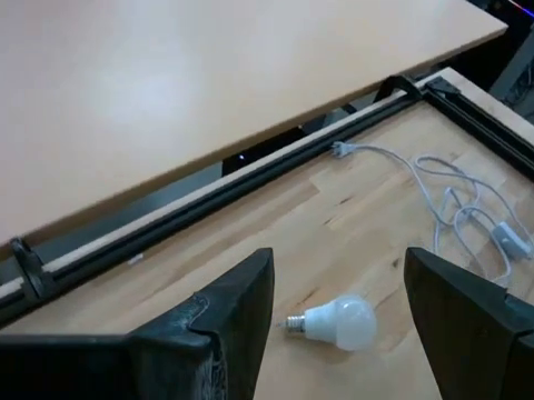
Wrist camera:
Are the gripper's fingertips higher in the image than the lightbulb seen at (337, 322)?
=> yes
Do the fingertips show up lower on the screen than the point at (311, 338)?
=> no
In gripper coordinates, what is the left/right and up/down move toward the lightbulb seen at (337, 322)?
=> 0.016 meters right / 0.193 meters down
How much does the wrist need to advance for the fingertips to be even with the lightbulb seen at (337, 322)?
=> 0.217 meters
